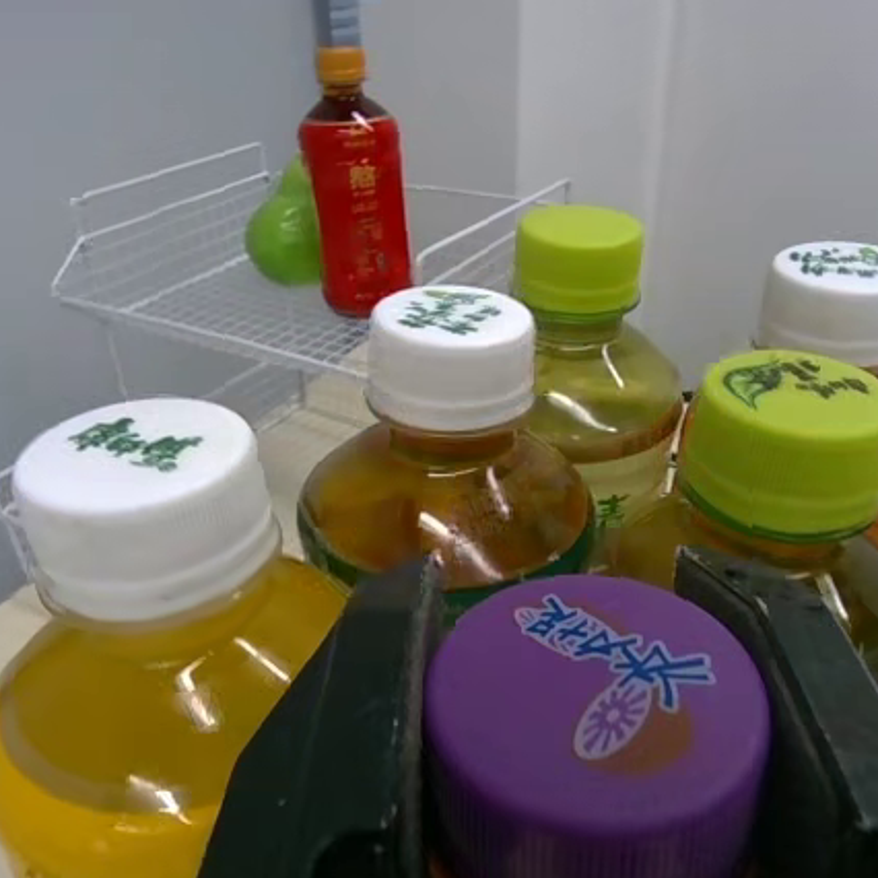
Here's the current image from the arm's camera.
Prompt: Is the yellow juice bottle located at (450, 483) or the white cap located at (143, 495) the nearer one?
Response: The white cap.

Prompt: I'm curious how wide the white cap located at (143, 495) is. Roughly is fine.
Response: 30 mm.

Prompt: depth from camera for the purple-capped bottle located at (596, 710)
Roughly is fine.
Response: 68 mm.

